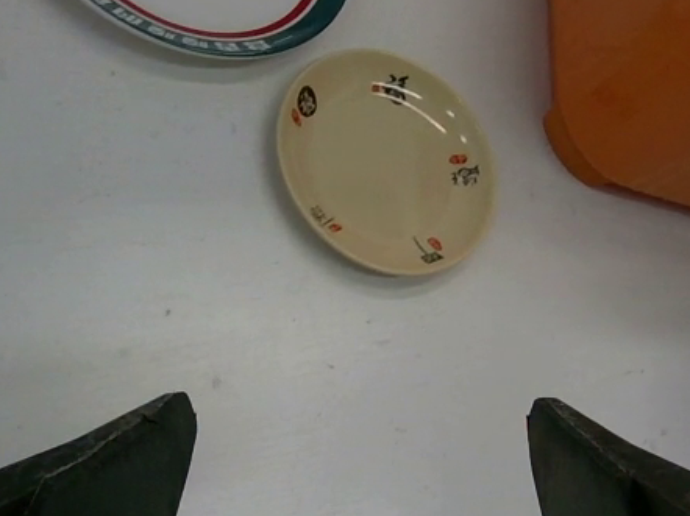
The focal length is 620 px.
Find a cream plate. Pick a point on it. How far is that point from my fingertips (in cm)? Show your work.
Where the fingertips would meet: pixel (357, 410), depth ≈ 14.9 cm
Cream plate: pixel (386, 161), depth ≈ 39.6 cm
Ahead = object depth - fingertip depth = 39.6 - 14.9 = 24.7 cm
Right of the fingertips ≈ 1.0 cm
Down from the fingertips ≈ -13.3 cm
Total distance = √(ahead² + right² + down²) = √(24.7² + 1.0² + (-13.3)²) = 28.1 cm
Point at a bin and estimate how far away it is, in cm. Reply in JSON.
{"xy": [673, 103], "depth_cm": 36.9}
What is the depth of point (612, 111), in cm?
40.3
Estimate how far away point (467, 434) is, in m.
0.385
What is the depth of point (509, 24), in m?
0.473
